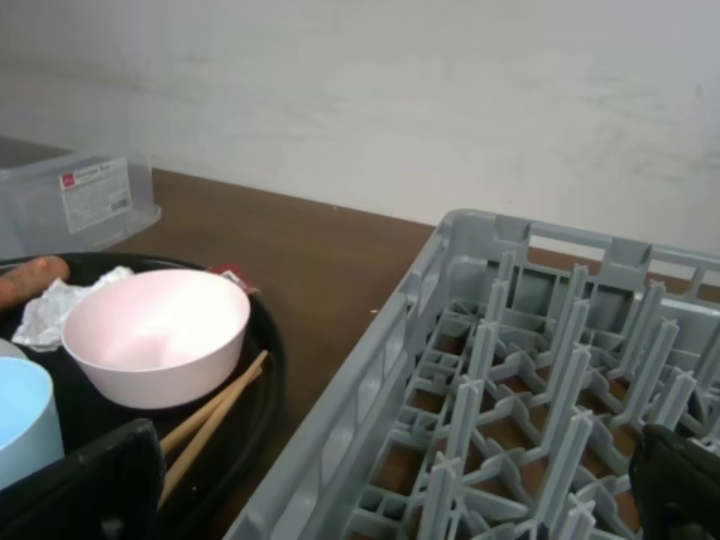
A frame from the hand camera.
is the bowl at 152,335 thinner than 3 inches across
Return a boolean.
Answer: false
